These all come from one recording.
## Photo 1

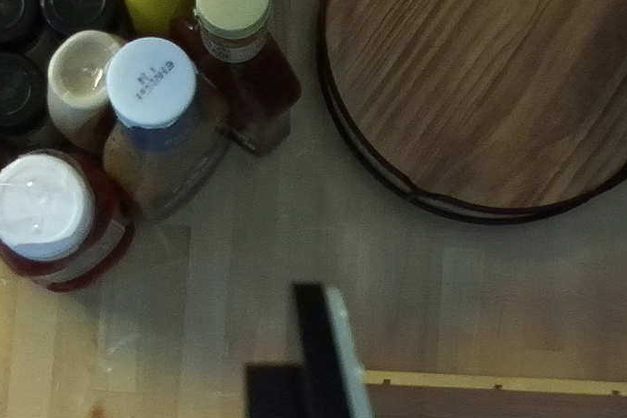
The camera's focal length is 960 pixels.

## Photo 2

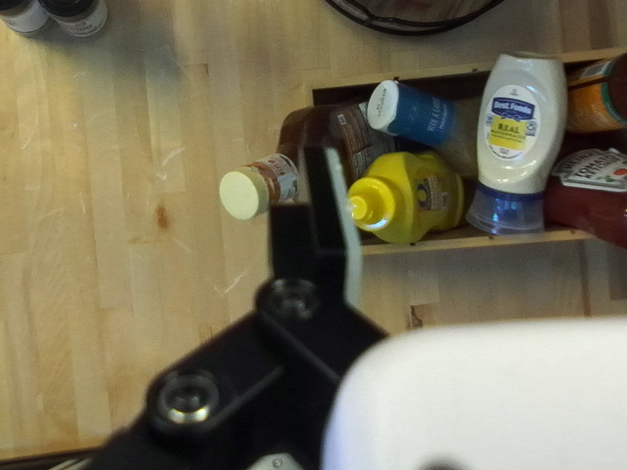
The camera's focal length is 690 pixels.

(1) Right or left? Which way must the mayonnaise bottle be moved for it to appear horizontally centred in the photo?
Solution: Left
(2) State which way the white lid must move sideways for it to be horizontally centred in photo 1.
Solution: Right
